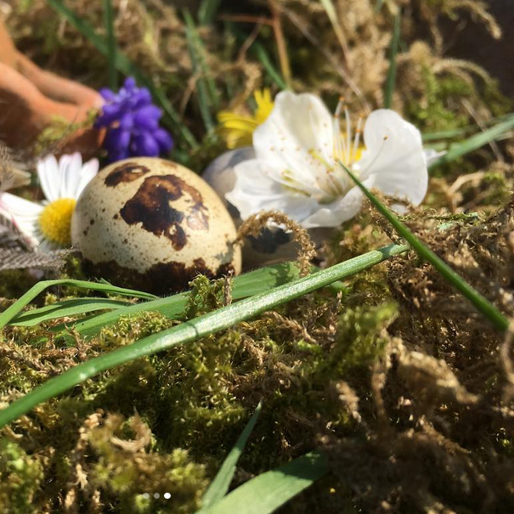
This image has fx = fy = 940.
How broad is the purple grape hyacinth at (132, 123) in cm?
1.6 cm
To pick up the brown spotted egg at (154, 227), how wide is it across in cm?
2.9 cm
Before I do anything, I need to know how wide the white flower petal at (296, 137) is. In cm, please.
1.5 cm
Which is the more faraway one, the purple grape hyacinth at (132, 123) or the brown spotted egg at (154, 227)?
the purple grape hyacinth
